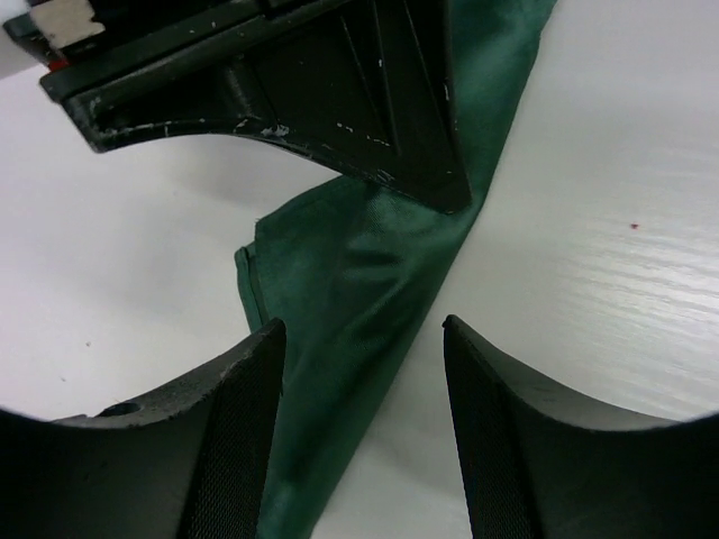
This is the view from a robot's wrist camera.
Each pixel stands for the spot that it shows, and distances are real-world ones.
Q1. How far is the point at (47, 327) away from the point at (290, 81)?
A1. 27 cm

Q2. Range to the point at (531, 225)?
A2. 17 cm

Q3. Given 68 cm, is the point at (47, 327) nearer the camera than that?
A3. yes

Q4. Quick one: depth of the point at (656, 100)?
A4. 16 cm

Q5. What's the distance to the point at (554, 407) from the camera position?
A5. 8 cm

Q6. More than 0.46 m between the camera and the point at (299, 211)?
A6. no

